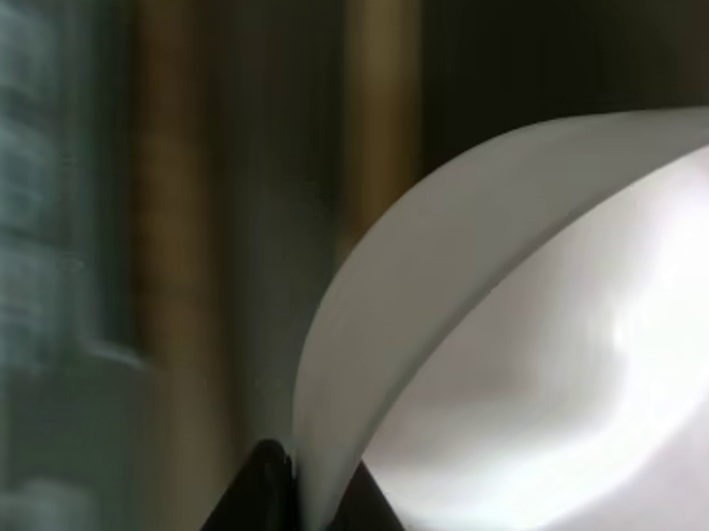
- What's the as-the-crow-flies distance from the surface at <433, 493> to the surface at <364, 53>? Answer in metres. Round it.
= 0.18
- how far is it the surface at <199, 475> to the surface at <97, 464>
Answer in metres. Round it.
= 0.04
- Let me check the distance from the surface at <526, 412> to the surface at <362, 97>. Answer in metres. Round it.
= 0.16
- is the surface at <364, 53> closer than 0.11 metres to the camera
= no
